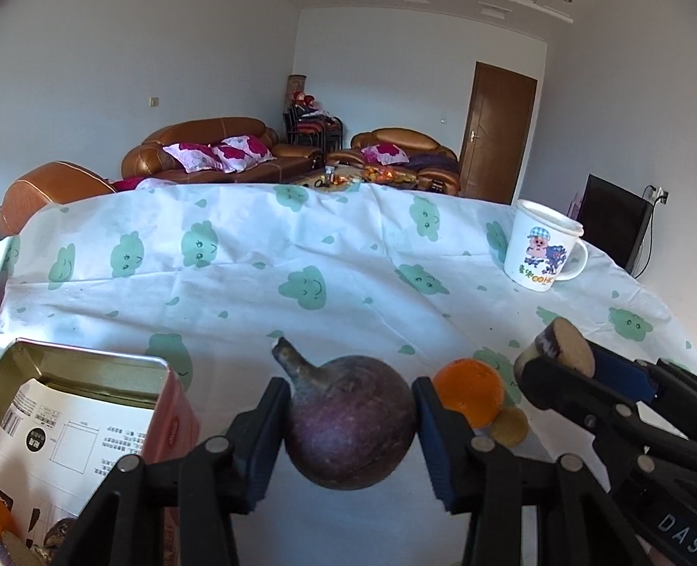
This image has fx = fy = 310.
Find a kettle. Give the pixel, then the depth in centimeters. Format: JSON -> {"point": null, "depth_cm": null}
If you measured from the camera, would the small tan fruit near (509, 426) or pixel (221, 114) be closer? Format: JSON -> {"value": "small tan fruit near (509, 426)"}
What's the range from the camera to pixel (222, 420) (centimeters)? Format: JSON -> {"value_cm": 15.9}
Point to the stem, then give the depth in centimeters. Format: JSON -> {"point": [295, 362], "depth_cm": 9.8}
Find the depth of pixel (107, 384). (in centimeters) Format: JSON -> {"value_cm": 14.4}
